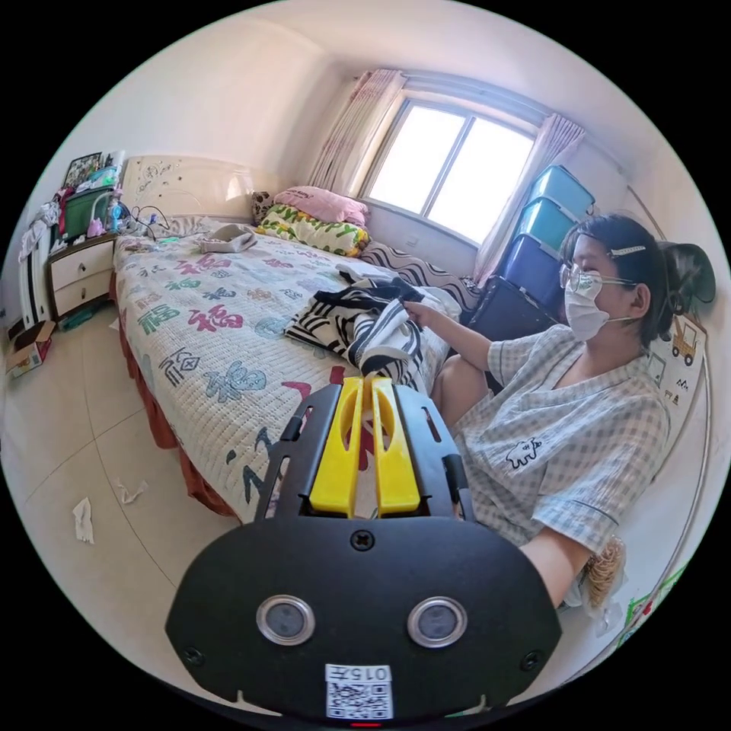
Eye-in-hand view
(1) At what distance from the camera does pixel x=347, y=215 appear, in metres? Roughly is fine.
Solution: Roughly 1.62 metres.
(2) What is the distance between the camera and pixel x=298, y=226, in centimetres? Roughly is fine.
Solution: Roughly 150 centimetres.
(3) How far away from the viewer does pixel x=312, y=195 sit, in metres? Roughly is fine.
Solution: Roughly 1.54 metres.
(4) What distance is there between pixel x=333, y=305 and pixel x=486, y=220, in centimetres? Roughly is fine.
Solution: Roughly 220 centimetres.
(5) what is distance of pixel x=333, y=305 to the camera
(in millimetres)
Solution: Roughly 451 millimetres.
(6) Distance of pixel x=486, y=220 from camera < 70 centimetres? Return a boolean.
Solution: False
